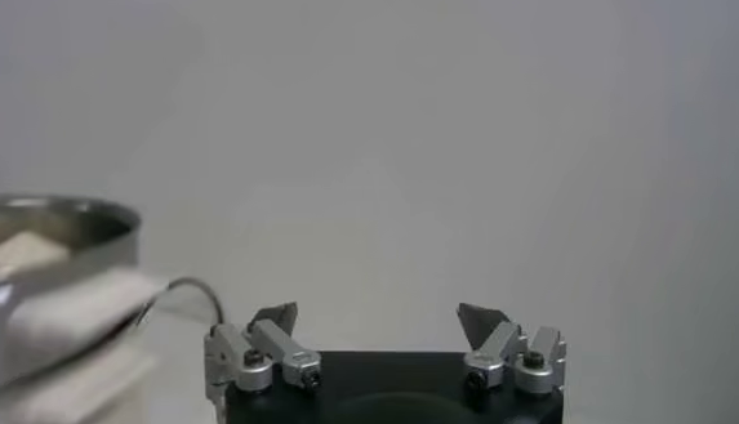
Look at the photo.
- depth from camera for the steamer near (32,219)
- around 425 millimeters
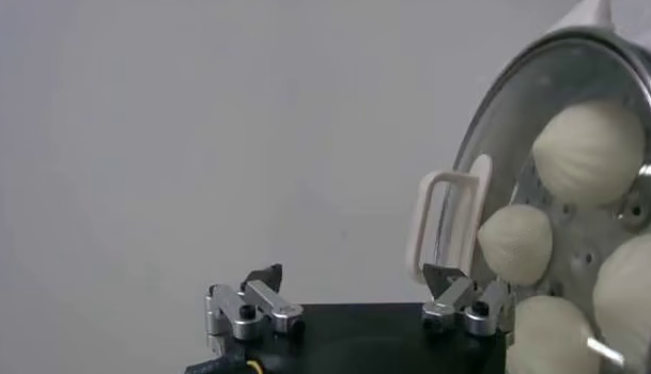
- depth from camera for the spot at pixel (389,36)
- around 571 millimeters
